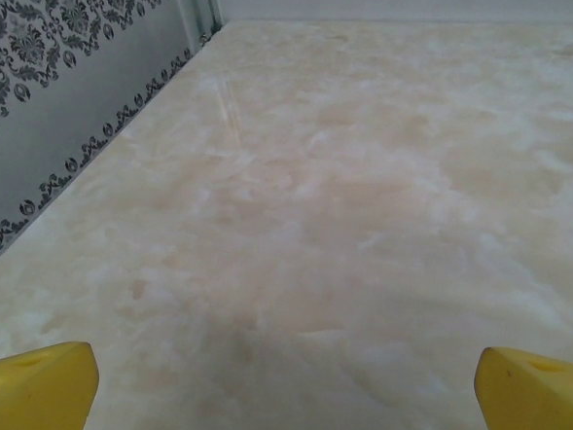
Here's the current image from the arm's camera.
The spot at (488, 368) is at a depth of 8.9 cm.
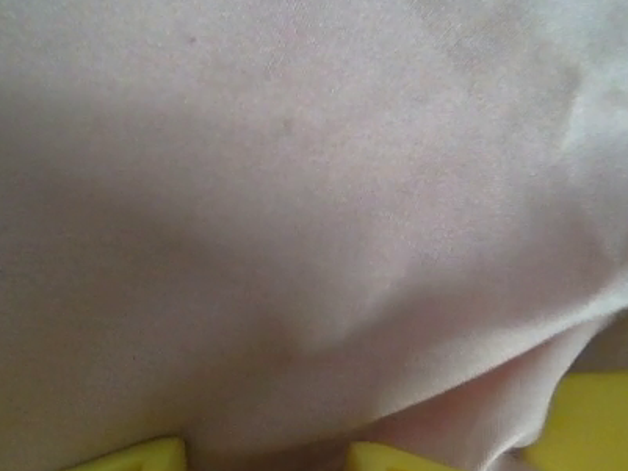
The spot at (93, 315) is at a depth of 7.8 cm.
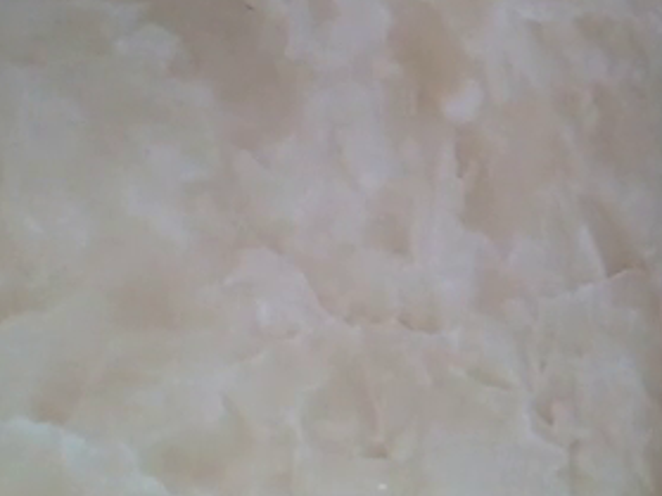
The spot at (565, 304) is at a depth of 37.7 cm.
